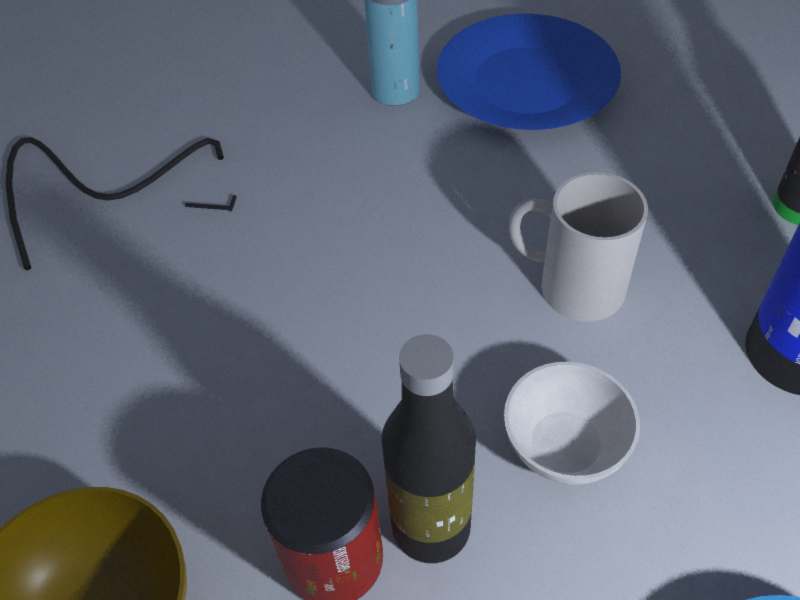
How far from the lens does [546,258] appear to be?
76.2 centimetres

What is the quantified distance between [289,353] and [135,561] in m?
0.21

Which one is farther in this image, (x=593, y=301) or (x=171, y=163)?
(x=171, y=163)

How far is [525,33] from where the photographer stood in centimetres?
101.0

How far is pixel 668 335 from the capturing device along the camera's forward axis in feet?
2.50

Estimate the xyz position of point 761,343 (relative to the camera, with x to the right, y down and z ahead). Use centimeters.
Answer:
(29.6, 3.6, 71.7)

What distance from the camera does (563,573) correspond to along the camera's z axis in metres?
0.64

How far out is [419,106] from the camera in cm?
95.7

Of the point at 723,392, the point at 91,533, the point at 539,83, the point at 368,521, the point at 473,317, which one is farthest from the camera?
the point at 539,83

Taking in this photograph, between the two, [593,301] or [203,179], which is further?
[203,179]

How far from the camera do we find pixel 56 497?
624mm

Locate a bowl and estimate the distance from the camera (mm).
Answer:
[571, 422], 709 mm

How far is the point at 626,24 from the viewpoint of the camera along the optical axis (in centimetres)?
103.1

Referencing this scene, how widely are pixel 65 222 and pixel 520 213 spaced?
0.45 meters

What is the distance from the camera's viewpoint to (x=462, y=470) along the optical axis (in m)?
0.54

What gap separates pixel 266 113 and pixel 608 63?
380 millimetres

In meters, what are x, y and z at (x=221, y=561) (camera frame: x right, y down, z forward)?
(-0.133, 0.196, 0.655)

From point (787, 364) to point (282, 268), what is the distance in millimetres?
446
